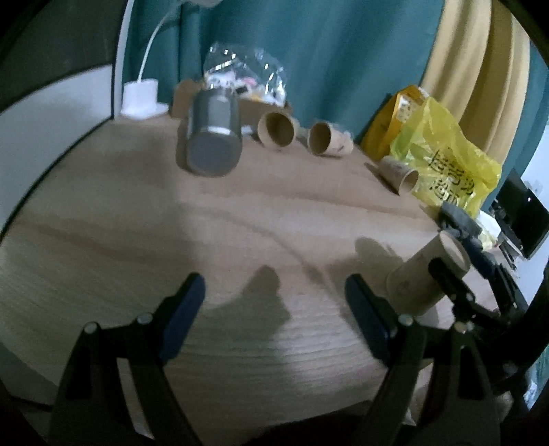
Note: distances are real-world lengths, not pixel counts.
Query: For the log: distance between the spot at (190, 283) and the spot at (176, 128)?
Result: 341 mm.
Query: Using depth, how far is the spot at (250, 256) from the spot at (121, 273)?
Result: 113 mm.
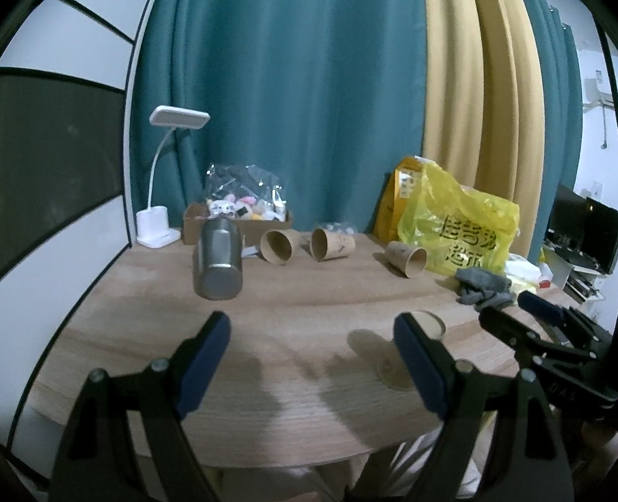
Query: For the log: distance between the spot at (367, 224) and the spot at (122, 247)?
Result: 666 mm.
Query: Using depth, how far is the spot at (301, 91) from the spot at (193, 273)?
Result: 498 mm.
